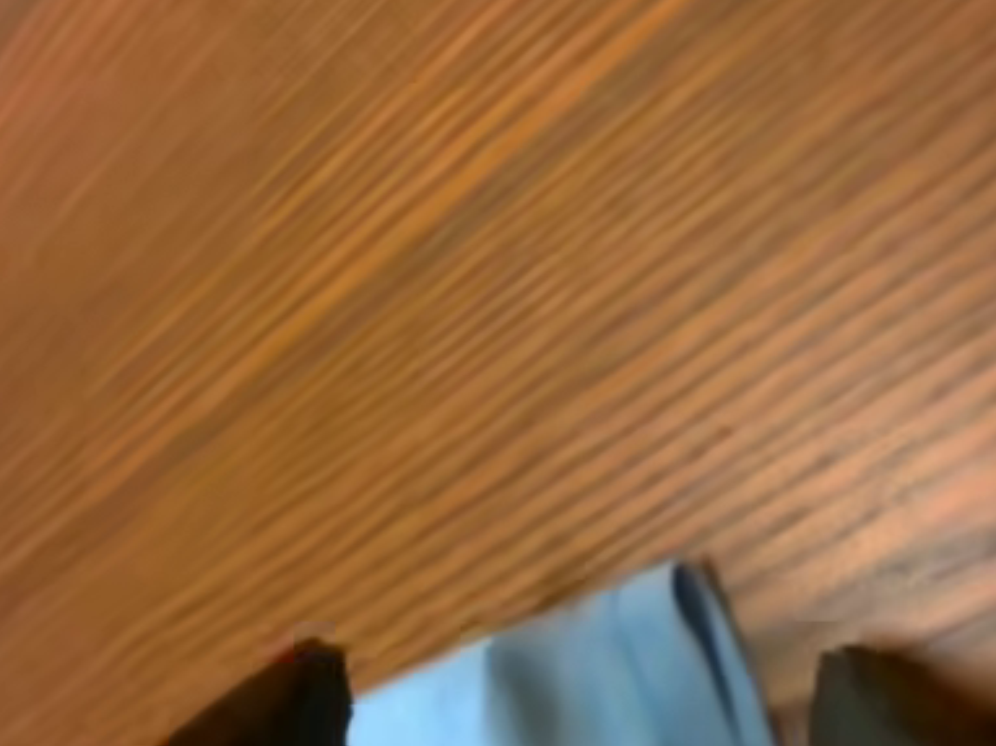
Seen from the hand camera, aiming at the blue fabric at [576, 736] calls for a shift down.
